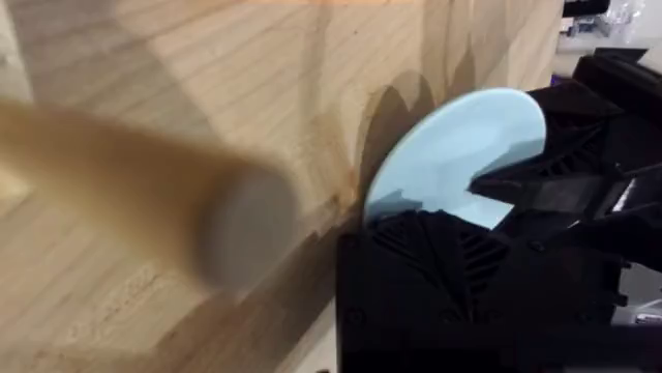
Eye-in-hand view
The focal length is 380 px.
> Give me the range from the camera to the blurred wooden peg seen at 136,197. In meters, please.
0.087 meters.
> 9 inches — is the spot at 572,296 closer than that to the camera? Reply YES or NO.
YES.
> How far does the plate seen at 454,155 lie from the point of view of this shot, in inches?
7.2 inches.
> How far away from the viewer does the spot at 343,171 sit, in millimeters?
164 millimeters.
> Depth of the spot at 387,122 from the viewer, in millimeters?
189 millimeters.
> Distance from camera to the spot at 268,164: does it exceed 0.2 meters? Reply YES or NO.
NO.
